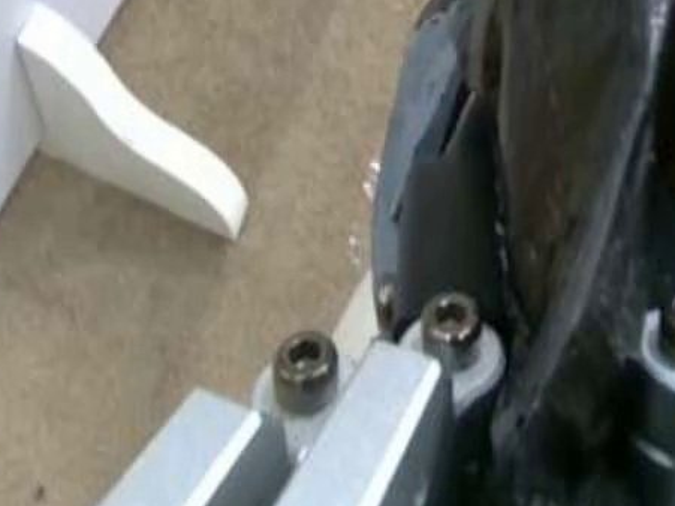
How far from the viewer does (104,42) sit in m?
0.57

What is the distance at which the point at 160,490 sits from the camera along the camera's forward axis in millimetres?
81

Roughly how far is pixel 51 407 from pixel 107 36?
20.9 cm

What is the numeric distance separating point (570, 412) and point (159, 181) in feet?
1.47

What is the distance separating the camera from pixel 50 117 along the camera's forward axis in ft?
1.64

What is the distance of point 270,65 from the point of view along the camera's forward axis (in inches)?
23.05

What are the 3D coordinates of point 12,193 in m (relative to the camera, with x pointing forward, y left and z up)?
(0.532, 0.214, 0.032)

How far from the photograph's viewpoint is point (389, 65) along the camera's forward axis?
0.60 meters

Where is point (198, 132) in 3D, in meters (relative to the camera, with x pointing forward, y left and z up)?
(0.560, 0.100, 0.068)

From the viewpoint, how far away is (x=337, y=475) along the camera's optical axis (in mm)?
79

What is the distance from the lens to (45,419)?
0.49 meters

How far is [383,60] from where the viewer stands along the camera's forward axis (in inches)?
23.56

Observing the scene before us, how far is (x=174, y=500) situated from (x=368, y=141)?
1.655ft

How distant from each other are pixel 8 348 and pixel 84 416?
0.192 feet

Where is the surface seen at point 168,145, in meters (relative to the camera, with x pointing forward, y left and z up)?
(0.500, 0.108, 0.054)

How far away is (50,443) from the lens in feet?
1.60

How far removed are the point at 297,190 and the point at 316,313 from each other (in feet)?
0.24
